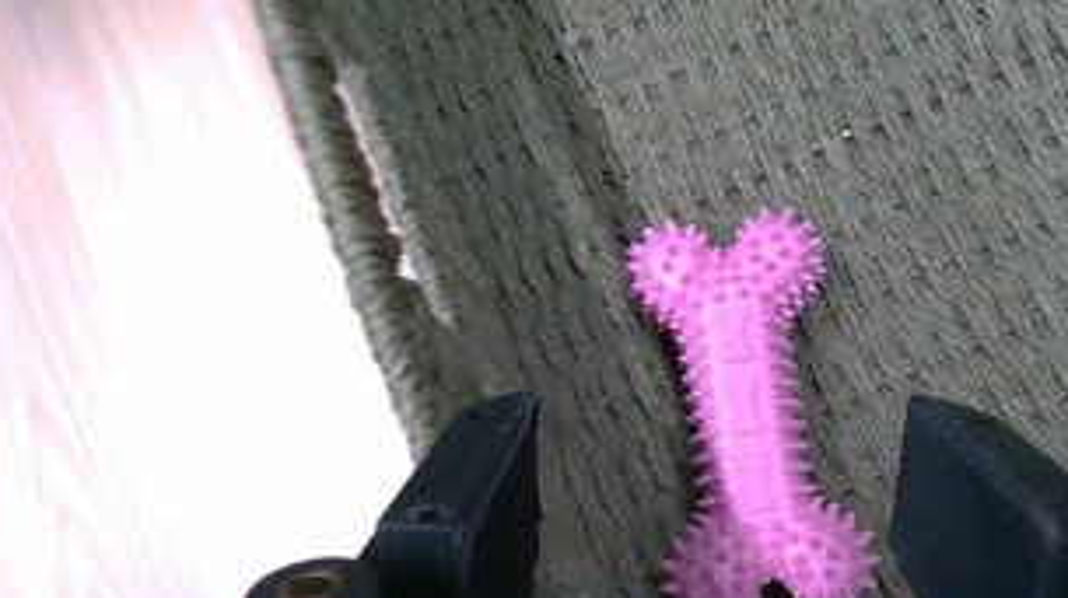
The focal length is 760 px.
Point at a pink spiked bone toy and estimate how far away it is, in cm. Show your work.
Position in the image: (765, 536)
Edges: (736, 235), (770, 579)
Size in the image = √((770 − 736)² + (579 − 235)²) = 346 px
Actual size ≈ 9.7 cm
Distance from the camera = focal length × actual size / size in the image = 760 × 9.7 / 346 = 21.3 cm
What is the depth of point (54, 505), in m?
0.263
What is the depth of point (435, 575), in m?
0.071
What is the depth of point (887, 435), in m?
0.231
